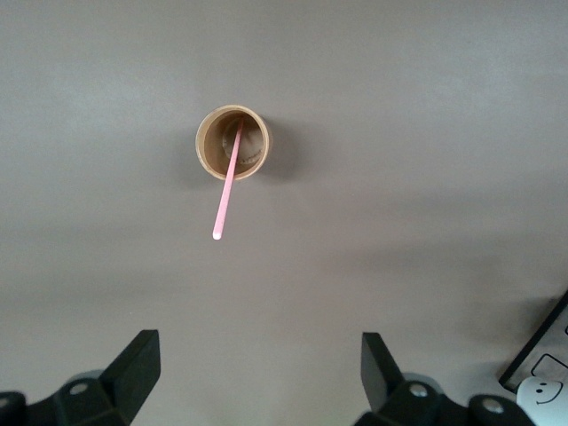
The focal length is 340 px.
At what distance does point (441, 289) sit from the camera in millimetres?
552

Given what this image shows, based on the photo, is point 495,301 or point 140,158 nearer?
point 140,158

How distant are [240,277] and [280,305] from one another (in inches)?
3.17

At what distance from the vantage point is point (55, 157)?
0.50m

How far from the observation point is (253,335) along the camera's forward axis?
573 mm

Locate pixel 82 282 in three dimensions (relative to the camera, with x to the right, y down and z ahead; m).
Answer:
(-0.330, 0.111, 0.551)

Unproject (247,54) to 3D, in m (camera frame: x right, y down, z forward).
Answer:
(-0.054, -0.220, 0.470)

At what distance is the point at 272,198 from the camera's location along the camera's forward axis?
51.7cm

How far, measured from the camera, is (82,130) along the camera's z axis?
0.49 metres

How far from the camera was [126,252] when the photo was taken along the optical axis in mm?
539

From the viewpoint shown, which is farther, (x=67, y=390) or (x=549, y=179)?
(x=549, y=179)

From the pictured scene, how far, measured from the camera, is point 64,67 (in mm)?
474

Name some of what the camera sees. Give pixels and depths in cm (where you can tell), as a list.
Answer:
- tan cup (232, 141)
- chopstick (226, 191): 35.5 cm

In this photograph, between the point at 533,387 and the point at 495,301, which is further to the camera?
the point at 495,301

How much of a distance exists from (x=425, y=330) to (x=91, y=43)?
666 mm

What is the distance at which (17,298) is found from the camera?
0.56 meters

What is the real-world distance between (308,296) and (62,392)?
1.540ft

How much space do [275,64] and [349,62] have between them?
0.10 m
